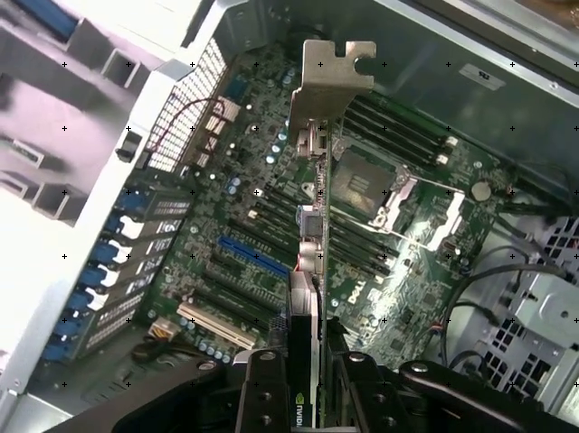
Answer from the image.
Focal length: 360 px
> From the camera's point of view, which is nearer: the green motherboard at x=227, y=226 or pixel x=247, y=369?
Pixel x=247, y=369 is nearer the lens.
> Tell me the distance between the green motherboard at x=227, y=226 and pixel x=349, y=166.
13.9 cm or so.
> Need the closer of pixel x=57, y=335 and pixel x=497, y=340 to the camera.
Pixel x=57, y=335 sits closer.
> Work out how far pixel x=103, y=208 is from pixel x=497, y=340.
Approximately 38.9 cm.
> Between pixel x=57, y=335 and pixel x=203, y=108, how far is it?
They're about 21.7 cm apart.
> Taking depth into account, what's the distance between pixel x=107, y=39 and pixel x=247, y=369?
Around 41.3 cm.
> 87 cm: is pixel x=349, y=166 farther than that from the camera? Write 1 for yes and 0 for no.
0
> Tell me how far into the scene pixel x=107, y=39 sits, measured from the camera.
About 38.1 cm from the camera.
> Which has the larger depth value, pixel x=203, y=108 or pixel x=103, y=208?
Pixel x=203, y=108, I'd say.
